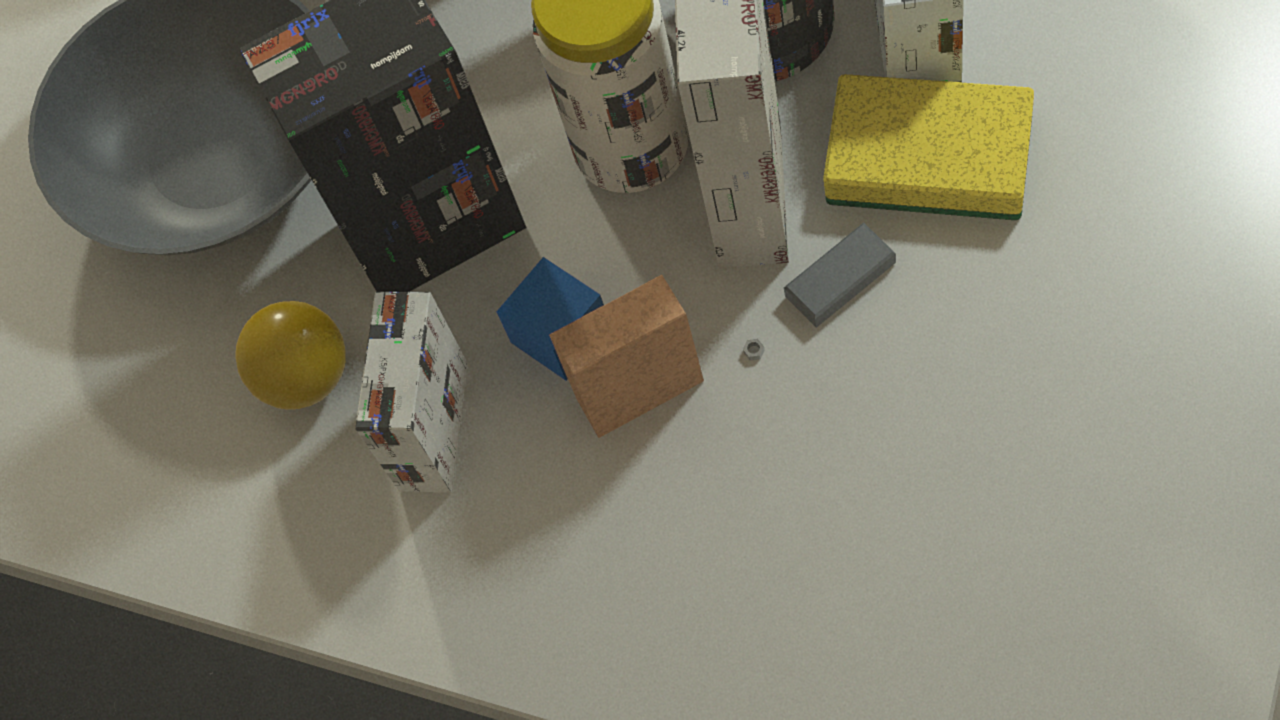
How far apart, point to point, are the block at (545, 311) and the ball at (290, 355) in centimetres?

about 13.1 cm

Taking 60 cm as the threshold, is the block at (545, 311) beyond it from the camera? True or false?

true

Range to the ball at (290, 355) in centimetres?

about 101.0 cm

